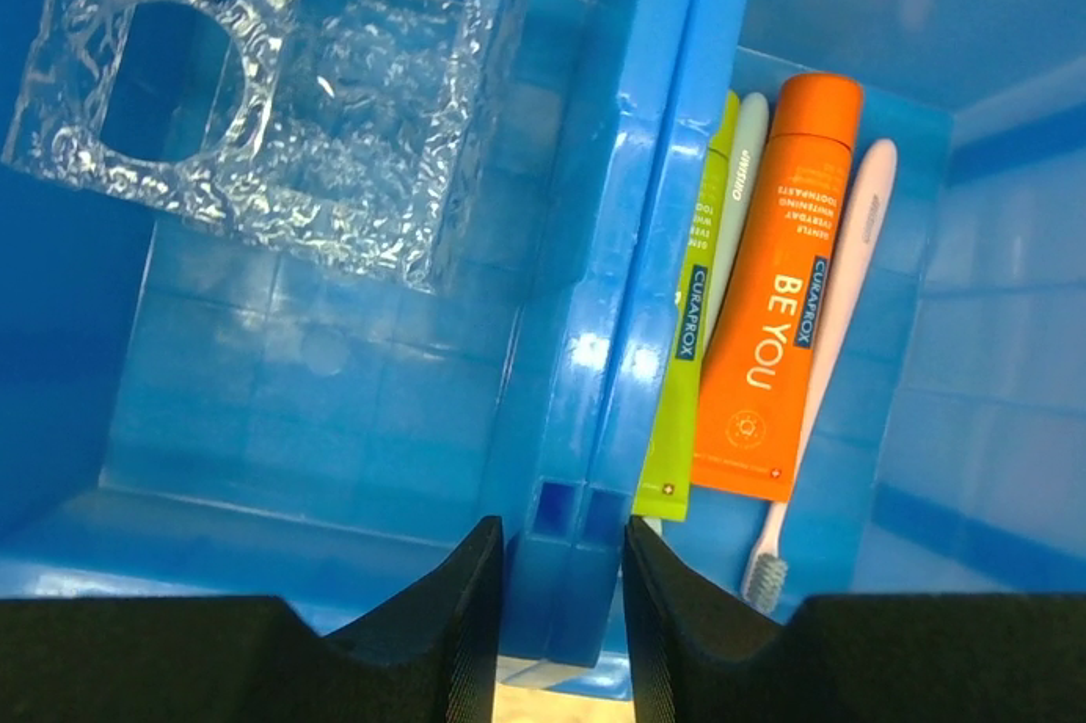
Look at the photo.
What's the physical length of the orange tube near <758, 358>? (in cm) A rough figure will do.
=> 15cm or so.
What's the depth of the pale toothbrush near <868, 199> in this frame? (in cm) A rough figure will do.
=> 25cm from the camera.
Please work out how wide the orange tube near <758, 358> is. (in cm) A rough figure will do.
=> It's about 3cm across.
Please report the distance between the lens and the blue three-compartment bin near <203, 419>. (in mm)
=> Roughly 232mm from the viewpoint.
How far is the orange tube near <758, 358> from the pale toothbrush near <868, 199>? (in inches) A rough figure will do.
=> Roughly 3in.
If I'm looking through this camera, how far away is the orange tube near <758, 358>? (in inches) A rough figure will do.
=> Roughly 9in from the viewpoint.
